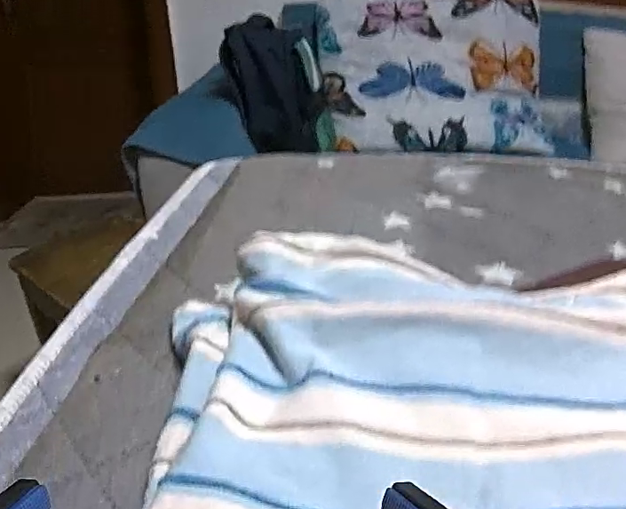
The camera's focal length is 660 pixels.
What is the distance between the camera and the spot at pixel (566, 125), in m? Format: JSON Answer: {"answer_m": 1.78}
Figure out the depth difference between the spot at pixel (394, 172) and the closer spot at pixel (332, 481)
(Unit: m) Format: JSON Answer: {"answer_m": 0.34}
Not the pixel distance, the real one: how far is the spot at pixel (235, 173) from the spot at pixel (332, 481), in m? Format: JSON Answer: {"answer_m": 0.40}
What's the straight distance from the spot at pixel (120, 29) over to the spot at pixel (359, 72), in m? Format: JSON Answer: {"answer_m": 1.07}
Which object lies further away from the lens, the spot at pixel (235, 173) or the spot at pixel (359, 72)? Format: JSON Answer: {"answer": "spot at pixel (359, 72)"}
Could you estimate how far the spot at pixel (120, 29) is from the camera, in m? Format: JSON Answer: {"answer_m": 2.29}
Depth reading at the spot at pixel (36, 75), in m? Format: JSON Answer: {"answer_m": 2.40}
